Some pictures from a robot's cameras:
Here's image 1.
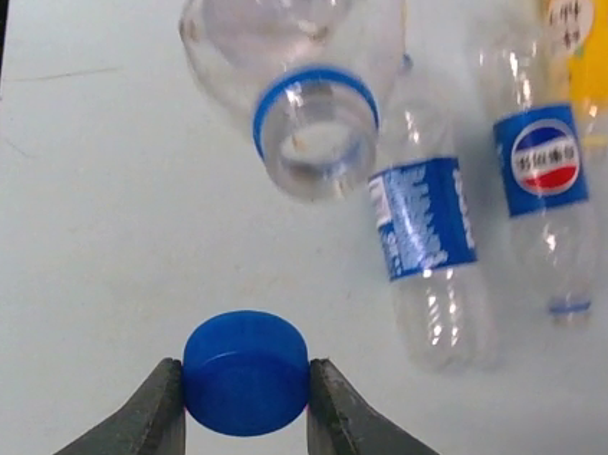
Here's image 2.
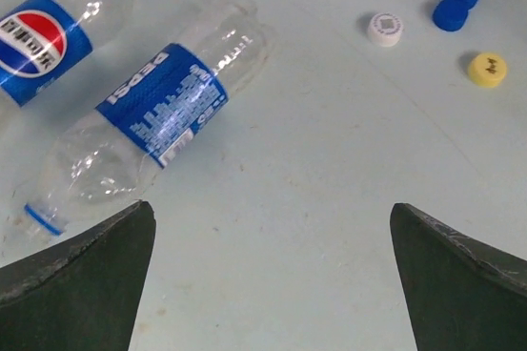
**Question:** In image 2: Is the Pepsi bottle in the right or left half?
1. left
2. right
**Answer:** 1

